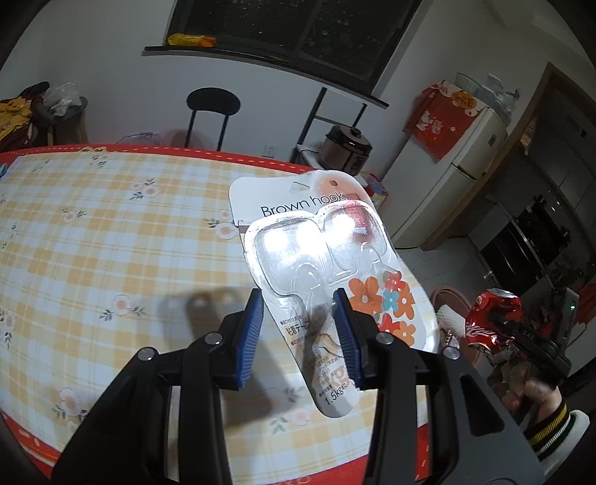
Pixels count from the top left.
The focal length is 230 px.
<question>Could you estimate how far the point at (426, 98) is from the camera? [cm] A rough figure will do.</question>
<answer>129 centimeters</answer>
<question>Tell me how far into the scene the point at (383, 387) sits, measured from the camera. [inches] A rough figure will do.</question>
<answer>2 inches</answer>
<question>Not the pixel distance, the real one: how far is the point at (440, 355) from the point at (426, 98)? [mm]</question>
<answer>1877 millimeters</answer>
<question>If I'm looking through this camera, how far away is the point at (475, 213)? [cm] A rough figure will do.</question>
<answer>218 centimeters</answer>
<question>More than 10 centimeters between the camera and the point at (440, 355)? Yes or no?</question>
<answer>no</answer>
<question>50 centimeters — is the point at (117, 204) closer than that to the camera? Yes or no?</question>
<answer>yes</answer>
